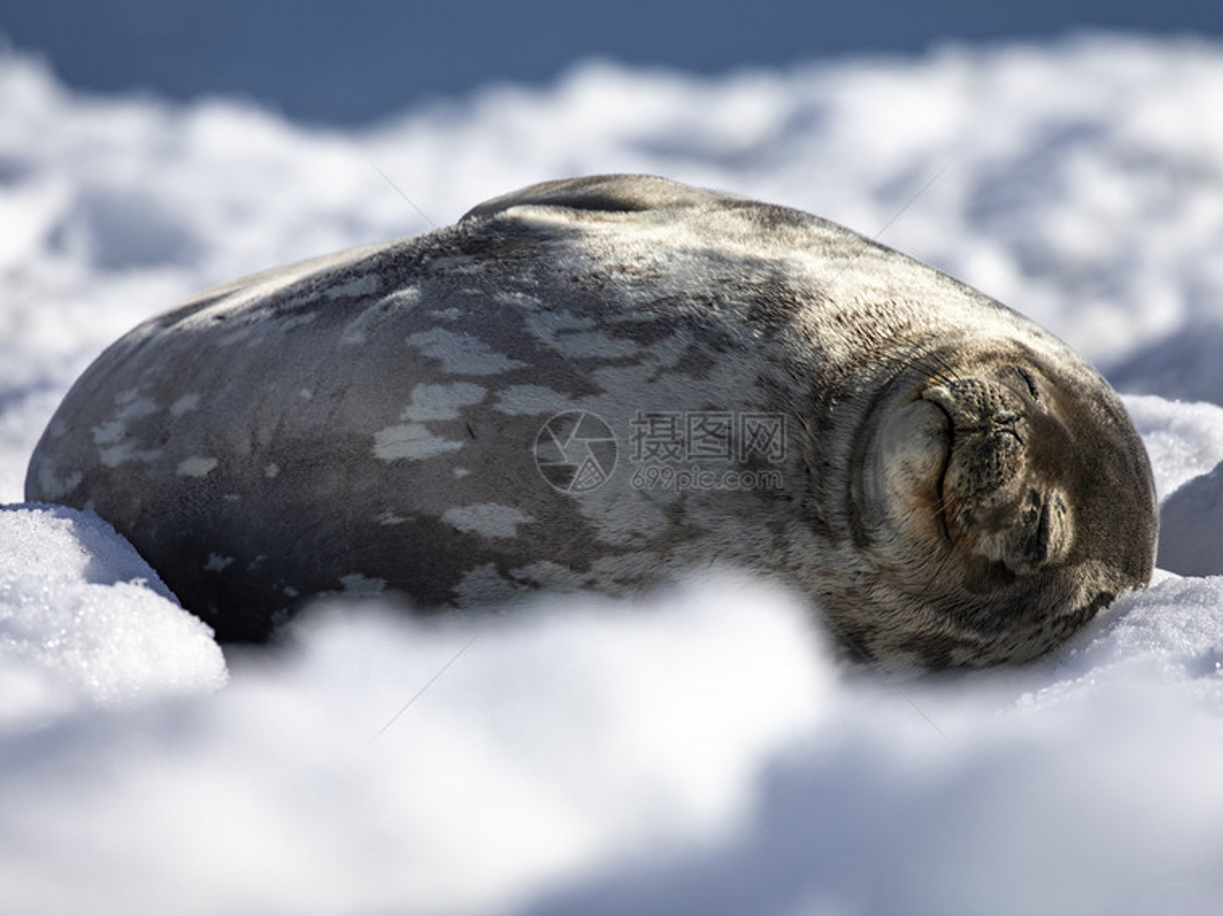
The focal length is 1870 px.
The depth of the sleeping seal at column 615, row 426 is 2.46 m.
